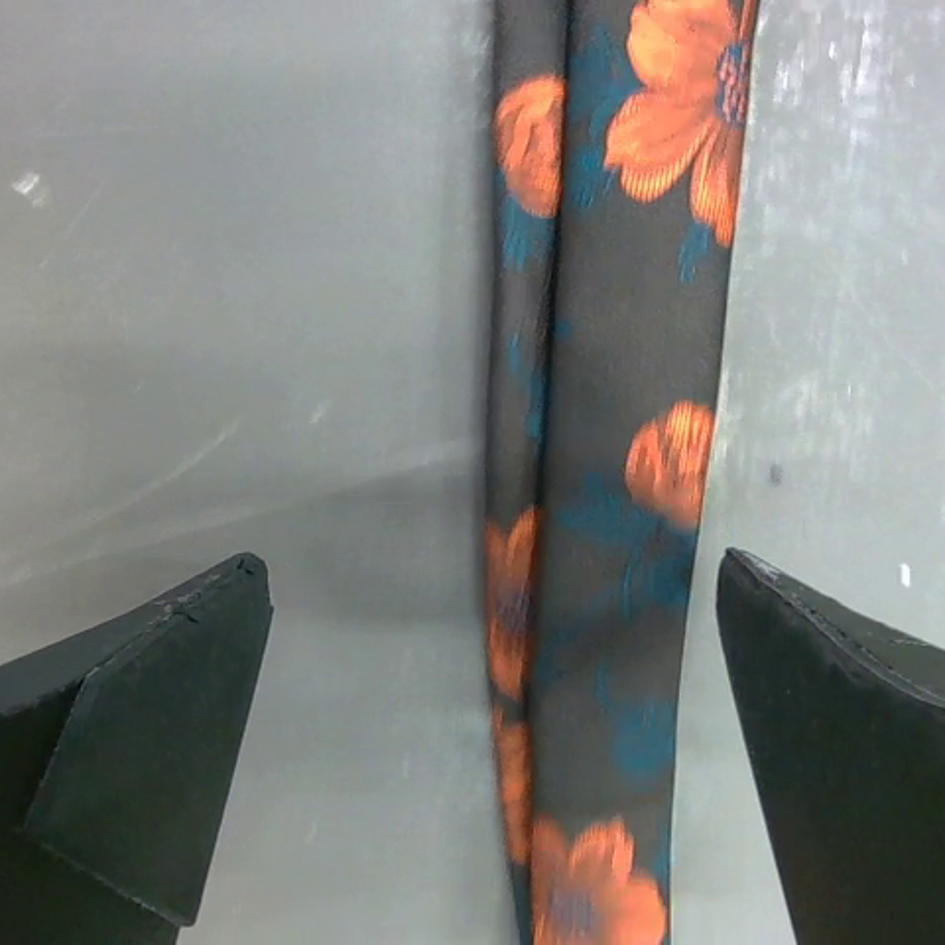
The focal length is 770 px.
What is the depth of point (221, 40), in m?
0.14
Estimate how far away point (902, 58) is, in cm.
14.6
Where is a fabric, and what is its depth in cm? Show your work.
Location: (621, 93)
Endpoints: (486, 469), (705, 473)
Size in pixels = √((705 - 486)² + (473 - 469)²) = 219 px
Real size ≈ 4.3 cm
Depth = focal length · real size / size in pixels = 770 · 4.3 / 219 = 15.1 cm
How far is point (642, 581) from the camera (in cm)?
15.2
